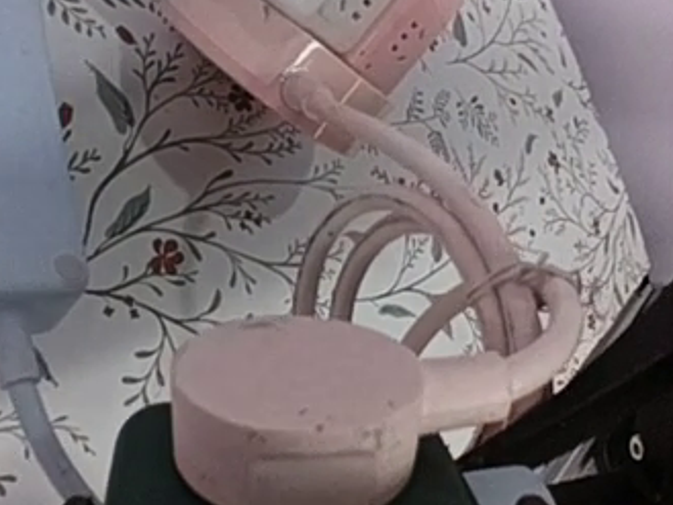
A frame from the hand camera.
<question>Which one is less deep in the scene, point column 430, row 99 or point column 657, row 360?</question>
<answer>Point column 657, row 360.</answer>
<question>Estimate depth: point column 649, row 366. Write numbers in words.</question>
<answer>One hundred thirty-two millimetres.</answer>
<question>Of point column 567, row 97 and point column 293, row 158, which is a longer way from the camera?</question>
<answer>Point column 567, row 97.</answer>
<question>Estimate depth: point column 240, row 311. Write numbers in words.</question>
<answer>Two hundred eighty-three millimetres.</answer>
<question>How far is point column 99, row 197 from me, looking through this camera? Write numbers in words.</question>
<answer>Two hundred forty-seven millimetres.</answer>
